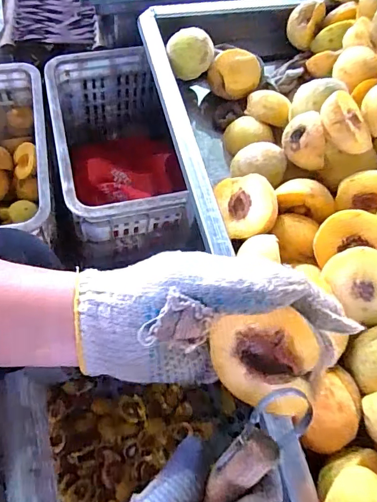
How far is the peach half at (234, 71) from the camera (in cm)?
55.4
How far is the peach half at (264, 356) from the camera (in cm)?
25.5
